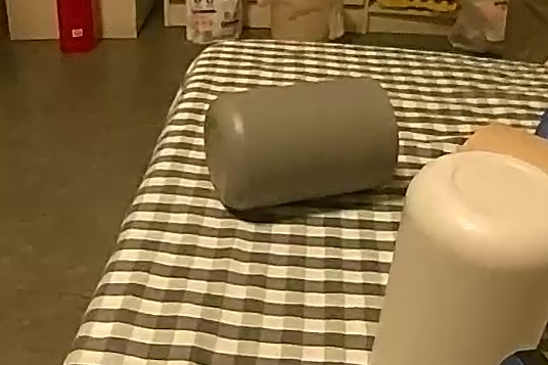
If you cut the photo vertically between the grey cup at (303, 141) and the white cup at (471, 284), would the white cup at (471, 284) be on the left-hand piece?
no

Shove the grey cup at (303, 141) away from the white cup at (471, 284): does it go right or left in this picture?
left

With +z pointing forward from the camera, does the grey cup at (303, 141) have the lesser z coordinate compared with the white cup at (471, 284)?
no

